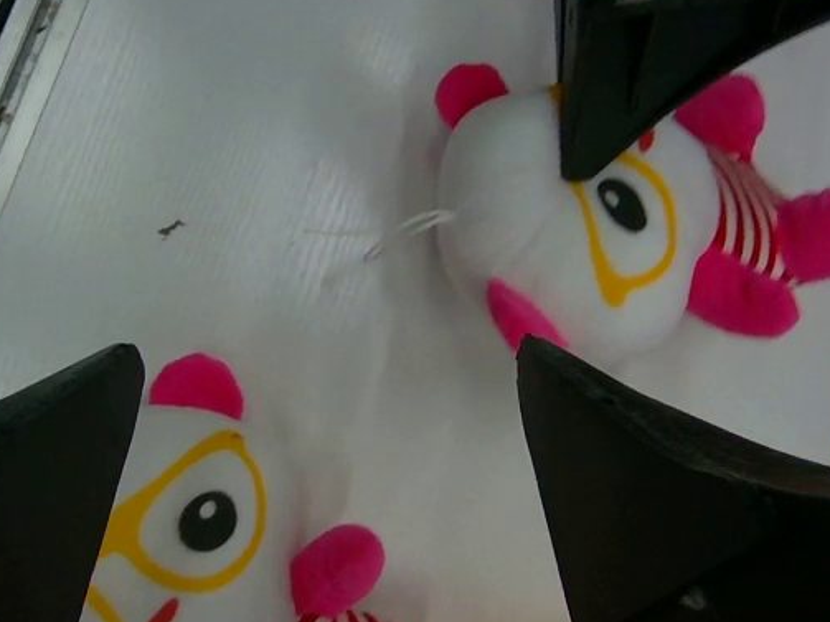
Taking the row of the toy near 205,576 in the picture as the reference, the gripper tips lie above it.
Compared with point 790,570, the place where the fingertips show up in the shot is higher.
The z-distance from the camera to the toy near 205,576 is 8.6 inches.
